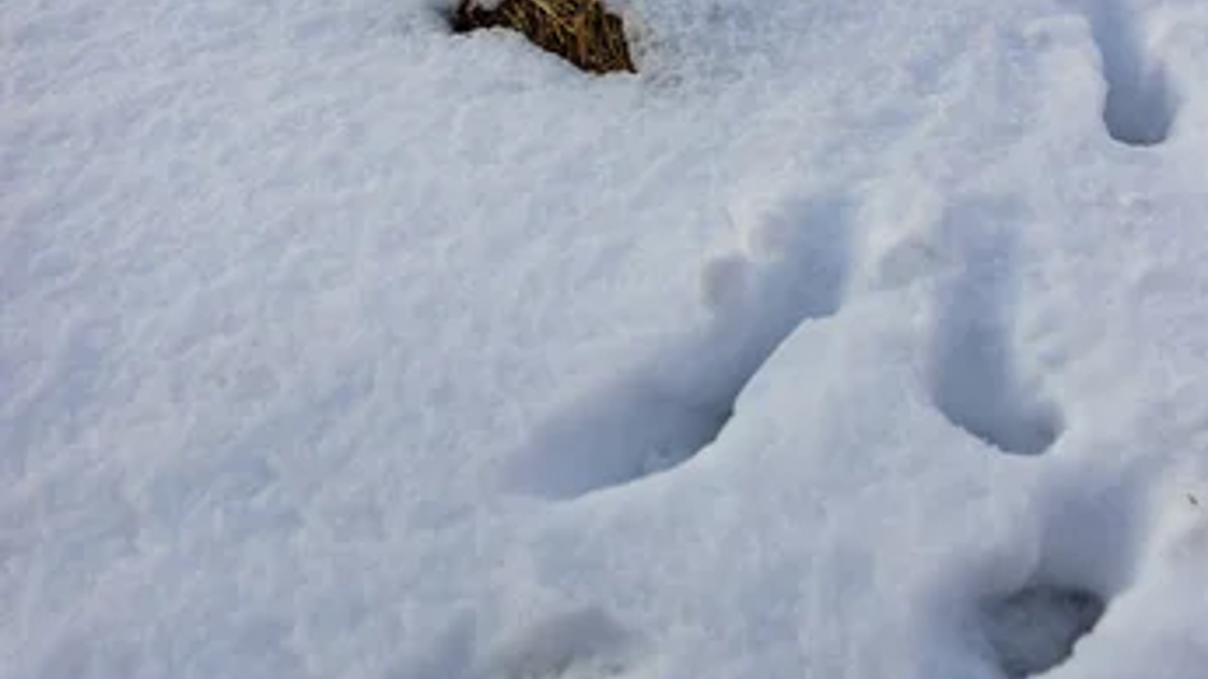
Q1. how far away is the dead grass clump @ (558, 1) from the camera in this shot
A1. Maybe 1.667 m.

